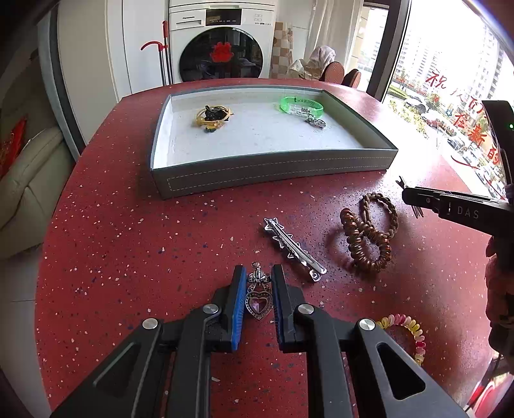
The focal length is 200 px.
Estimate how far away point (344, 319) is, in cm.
12.1
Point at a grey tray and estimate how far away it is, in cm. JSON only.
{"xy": [273, 170], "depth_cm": 18.3}
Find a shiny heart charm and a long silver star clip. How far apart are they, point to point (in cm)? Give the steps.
Shiny heart charm: pixel (258, 297), depth ≈ 11.9 cm
Long silver star clip: pixel (294, 249), depth ≈ 14.4 cm
Offset across the image ≈ 3.8 cm
Depth offset = 14.4 - 11.9 = 2.5 cm
Total distance = sqrt(offset across the image^2 + depth offset^2) = sqrt(3.8^2 + 2.5^2) = 4.5 cm
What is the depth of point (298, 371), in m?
0.099
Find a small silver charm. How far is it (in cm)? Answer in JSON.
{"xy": [315, 122], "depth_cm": 26.7}
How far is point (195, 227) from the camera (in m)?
0.157
